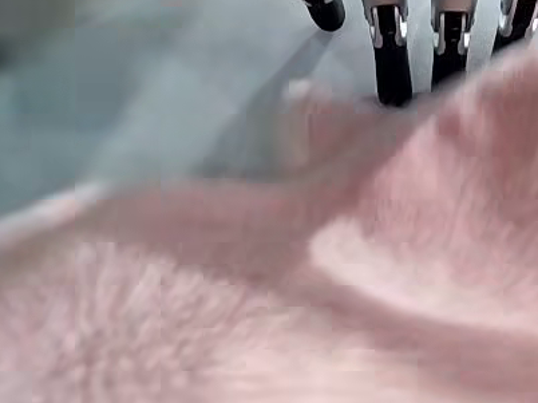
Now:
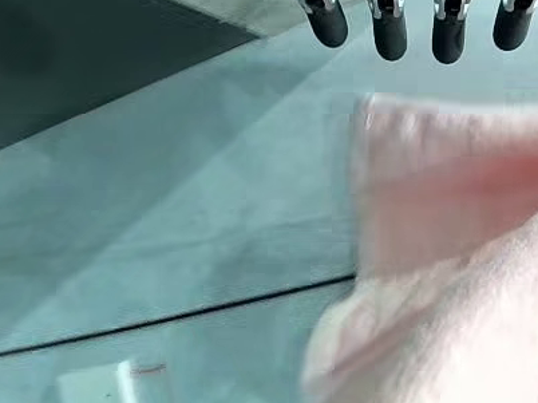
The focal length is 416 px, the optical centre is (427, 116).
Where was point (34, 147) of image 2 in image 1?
out of view
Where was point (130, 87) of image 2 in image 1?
out of view
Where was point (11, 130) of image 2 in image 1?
out of view
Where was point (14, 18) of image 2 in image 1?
out of view
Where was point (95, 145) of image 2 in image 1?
out of view
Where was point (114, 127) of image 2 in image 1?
out of view
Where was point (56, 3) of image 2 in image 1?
out of view
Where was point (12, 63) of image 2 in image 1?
out of view
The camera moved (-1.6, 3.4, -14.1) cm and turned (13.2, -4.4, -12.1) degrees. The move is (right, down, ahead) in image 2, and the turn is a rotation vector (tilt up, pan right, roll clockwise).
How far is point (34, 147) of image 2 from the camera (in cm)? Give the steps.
Same point in image 1: out of view, so can't triangulate
Depth by eye ≈ 44.1 cm
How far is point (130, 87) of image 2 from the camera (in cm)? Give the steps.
Same point in image 1: out of view, so can't triangulate
Depth by eye ≈ 41.2 cm
